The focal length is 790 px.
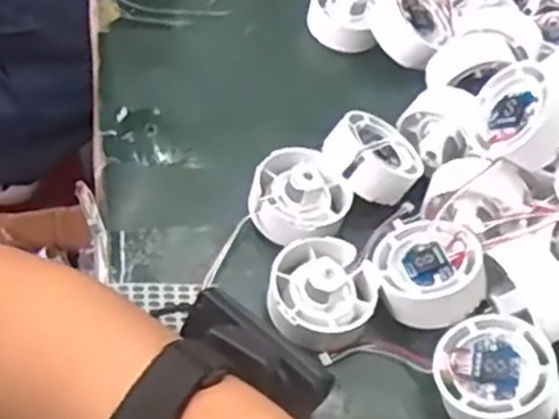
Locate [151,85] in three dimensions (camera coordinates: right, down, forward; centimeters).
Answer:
(-8.0, -7.8, 48.7)

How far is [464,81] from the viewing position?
48.0 centimetres

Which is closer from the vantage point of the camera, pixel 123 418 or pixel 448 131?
pixel 123 418

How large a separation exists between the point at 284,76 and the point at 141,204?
147 millimetres

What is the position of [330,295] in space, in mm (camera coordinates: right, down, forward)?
(25, 43, 401)

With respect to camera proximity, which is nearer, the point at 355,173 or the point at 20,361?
the point at 20,361

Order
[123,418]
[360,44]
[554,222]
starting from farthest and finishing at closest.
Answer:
[360,44] → [554,222] → [123,418]

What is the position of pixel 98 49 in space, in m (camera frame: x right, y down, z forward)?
(-0.120, -0.106, 0.513)

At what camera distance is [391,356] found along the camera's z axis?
408 mm

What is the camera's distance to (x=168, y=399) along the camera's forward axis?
30.5cm

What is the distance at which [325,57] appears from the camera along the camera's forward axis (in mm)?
545

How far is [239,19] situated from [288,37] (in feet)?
0.120

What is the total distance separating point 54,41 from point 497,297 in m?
0.625

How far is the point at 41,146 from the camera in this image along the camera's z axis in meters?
1.006

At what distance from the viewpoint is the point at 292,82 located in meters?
0.526

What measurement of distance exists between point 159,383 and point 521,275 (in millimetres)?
202

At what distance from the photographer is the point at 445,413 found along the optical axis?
0.394 m

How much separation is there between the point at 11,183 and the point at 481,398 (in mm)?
862

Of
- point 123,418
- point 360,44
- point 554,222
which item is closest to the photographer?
point 123,418

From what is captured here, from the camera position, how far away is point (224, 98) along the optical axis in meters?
0.499

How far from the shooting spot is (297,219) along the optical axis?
438mm

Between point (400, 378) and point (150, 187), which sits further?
point (150, 187)

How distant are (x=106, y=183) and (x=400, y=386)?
0.192 metres
